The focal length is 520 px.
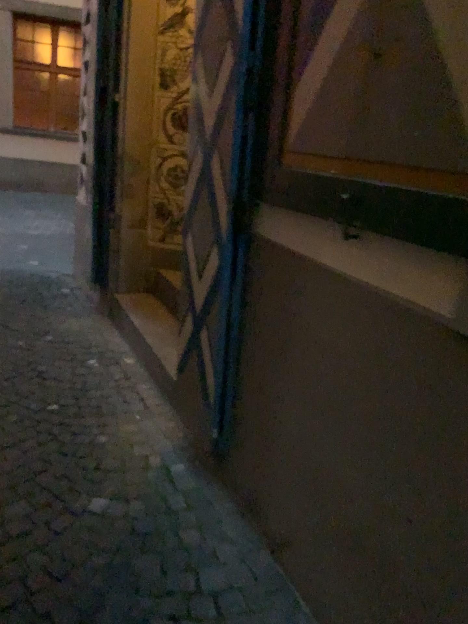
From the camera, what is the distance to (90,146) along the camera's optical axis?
132 inches

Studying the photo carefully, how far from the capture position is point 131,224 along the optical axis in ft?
11.4

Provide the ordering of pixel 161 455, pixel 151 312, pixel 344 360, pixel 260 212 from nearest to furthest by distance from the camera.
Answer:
1. pixel 344 360
2. pixel 260 212
3. pixel 161 455
4. pixel 151 312

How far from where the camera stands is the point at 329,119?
128 cm

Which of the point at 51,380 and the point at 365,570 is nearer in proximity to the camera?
the point at 365,570

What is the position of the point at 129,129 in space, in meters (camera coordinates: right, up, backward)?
(-0.65, 1.10, -3.28)

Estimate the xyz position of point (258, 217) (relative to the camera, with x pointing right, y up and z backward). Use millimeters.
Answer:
(80, 279, -1659)

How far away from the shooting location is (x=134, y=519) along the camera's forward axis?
1804 millimetres

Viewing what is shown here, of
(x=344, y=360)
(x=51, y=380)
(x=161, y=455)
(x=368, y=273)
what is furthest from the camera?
(x=51, y=380)

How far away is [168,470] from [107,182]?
2094 millimetres

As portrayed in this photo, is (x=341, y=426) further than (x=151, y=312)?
No

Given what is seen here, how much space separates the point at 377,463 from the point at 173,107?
9.08ft

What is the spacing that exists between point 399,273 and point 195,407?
118cm

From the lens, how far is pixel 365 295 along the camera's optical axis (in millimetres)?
1222

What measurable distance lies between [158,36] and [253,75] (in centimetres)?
198

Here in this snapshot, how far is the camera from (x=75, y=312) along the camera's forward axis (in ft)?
12.4

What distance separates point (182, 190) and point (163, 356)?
1272 mm

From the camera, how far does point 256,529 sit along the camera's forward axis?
1.77m

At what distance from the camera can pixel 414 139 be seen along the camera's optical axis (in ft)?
3.41

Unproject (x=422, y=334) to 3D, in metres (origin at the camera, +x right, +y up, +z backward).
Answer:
(0.38, -0.06, -1.07)

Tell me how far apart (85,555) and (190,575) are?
0.34m

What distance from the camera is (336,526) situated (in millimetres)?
1363

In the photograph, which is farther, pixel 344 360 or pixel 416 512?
pixel 344 360
